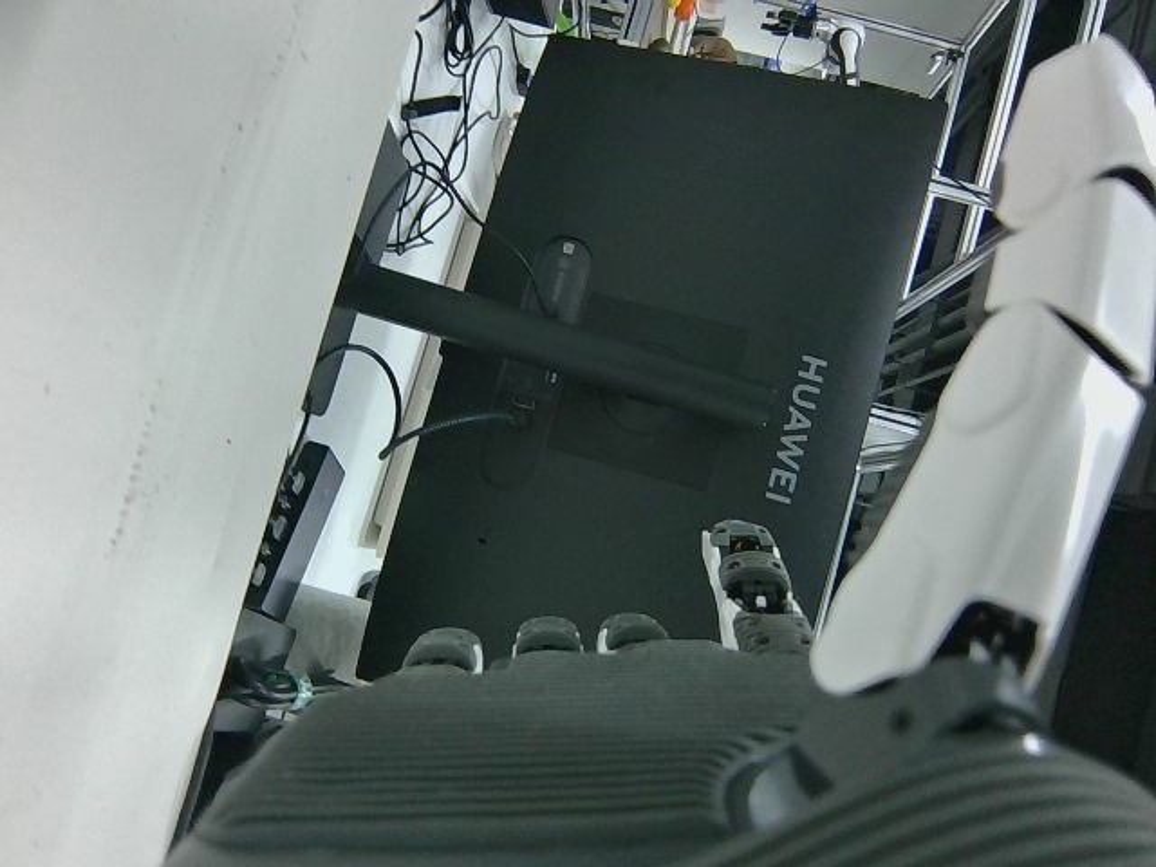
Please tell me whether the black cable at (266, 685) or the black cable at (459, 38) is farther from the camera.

The black cable at (459, 38)

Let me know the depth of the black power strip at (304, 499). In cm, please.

67.1 centimeters

